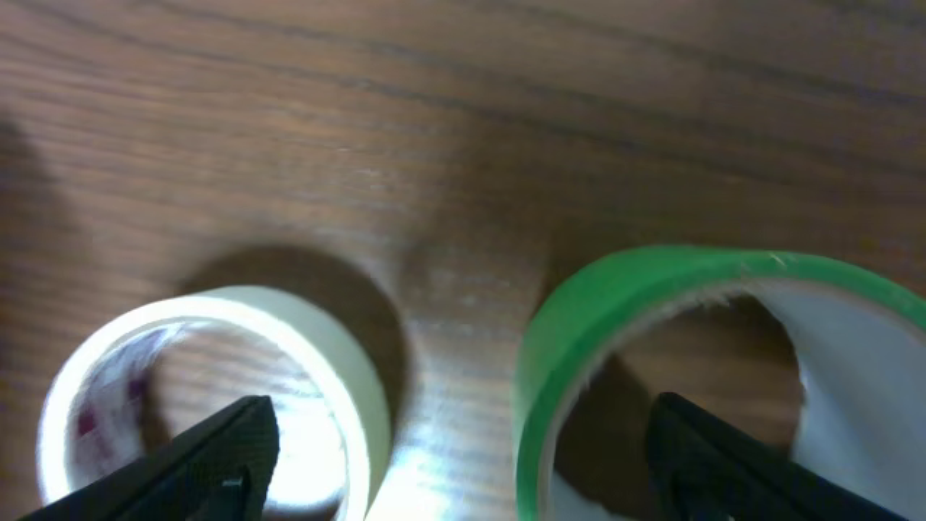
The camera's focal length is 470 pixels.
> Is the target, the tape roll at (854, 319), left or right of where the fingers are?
Right
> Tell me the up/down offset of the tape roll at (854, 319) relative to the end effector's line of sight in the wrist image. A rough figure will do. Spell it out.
Two centimetres up
